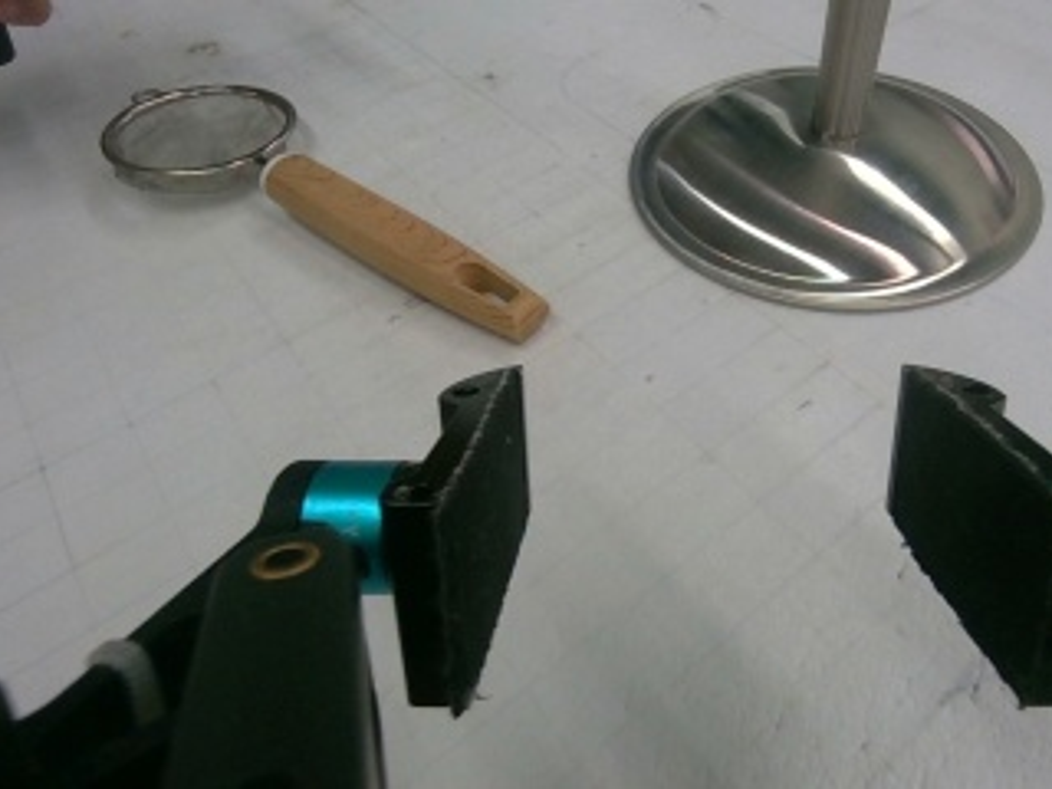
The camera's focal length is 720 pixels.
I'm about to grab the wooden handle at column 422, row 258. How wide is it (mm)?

~20 mm

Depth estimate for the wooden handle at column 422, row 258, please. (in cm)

~22.3 cm

